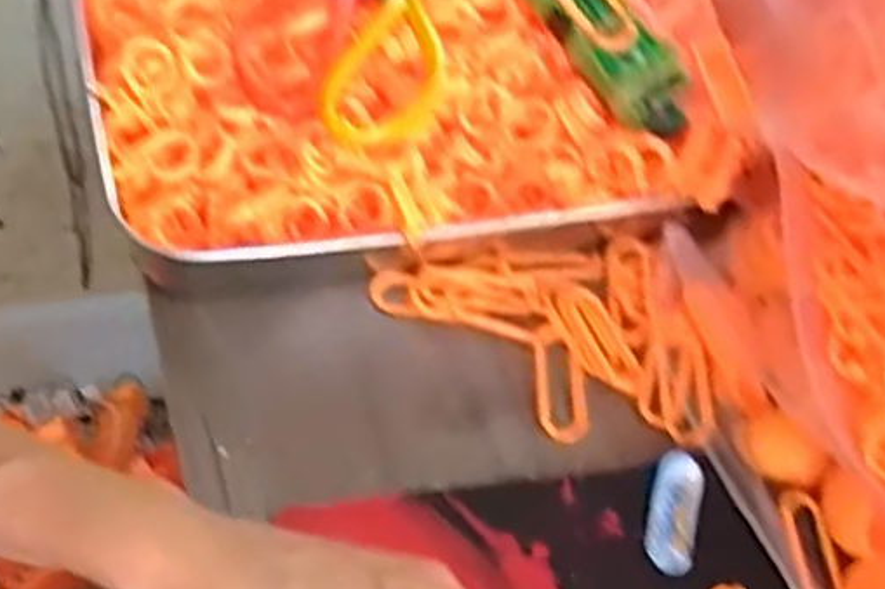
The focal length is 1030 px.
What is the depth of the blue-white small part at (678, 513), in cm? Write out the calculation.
Edges: (684, 450), (663, 574)
True size ≈ 5.4 cm
Size in the image = √((684 - 663)² + (574 - 450)²) = 126 px
Depth = focal length × true size / size in the image = 1030 × 5.4 / 126 = 44.1 cm
